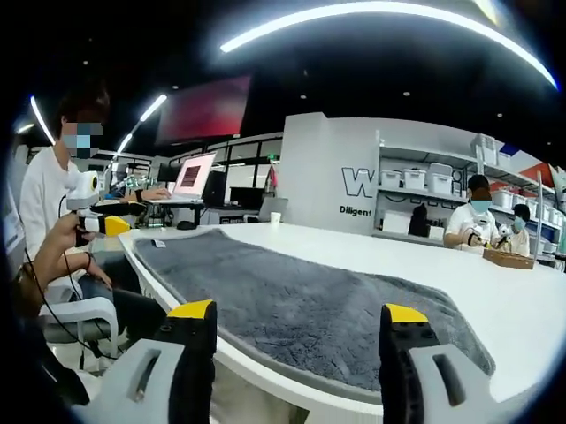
* **how much farther the surface at x=389, y=245 is than the surface at x=362, y=280:** 540 mm
* **line length the surface at x=326, y=359 to the towel at x=301, y=300:** 132 mm
* **range to the towel at x=301, y=300:** 270 mm
* **the surface at x=326, y=359 depth from viewpoint:** 140 mm
* **the surface at x=376, y=362 distance to camera:** 132 mm
* **depth of the surface at x=271, y=321:** 207 mm
* **the surface at x=423, y=238 depth value:** 1928 mm
* **depth to the surface at x=397, y=233:** 2100 mm
